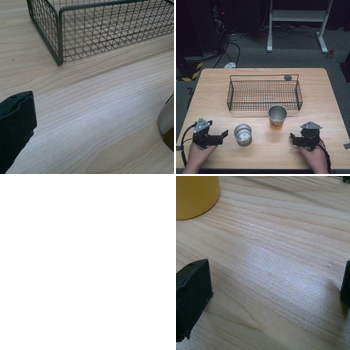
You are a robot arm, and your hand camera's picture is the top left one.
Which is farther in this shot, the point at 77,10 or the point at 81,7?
the point at 77,10

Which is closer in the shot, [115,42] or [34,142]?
[34,142]

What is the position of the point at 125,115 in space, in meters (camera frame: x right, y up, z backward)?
(0.046, -0.034, -0.183)

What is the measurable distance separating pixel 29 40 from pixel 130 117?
0.20 meters

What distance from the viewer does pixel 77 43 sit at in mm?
264

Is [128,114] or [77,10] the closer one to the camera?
[128,114]

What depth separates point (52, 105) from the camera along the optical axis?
0.19m

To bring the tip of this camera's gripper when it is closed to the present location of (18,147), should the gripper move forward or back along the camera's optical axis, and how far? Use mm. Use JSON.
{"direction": "back", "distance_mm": 40}

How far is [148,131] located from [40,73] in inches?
6.09

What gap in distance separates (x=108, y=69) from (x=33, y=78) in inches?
4.09

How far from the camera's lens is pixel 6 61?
8.98 inches

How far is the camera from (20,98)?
7.7 centimetres

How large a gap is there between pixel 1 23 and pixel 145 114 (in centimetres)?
28.5

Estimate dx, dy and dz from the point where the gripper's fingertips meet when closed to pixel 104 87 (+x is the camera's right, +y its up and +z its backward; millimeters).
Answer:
(6, 7, -96)

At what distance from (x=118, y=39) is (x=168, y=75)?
107 mm

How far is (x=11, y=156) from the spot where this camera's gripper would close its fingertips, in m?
0.07

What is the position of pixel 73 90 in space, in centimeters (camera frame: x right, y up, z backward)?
(-1.7, -0.4, -20.3)

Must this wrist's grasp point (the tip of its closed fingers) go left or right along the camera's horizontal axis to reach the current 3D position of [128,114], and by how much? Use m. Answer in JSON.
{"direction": "right", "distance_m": 0.033}

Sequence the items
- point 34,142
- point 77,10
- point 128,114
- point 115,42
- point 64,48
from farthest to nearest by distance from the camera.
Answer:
1. point 77,10
2. point 115,42
3. point 64,48
4. point 128,114
5. point 34,142

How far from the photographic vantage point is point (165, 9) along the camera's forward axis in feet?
1.25

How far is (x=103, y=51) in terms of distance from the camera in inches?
10.03

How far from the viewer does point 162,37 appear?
0.974ft

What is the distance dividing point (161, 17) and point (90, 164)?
347 mm

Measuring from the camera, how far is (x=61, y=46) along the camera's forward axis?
0.20 m

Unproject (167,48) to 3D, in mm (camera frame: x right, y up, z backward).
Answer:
(144, 69, -274)

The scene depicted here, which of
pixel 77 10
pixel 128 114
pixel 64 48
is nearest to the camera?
pixel 128 114

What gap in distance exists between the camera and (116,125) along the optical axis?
0.575 ft
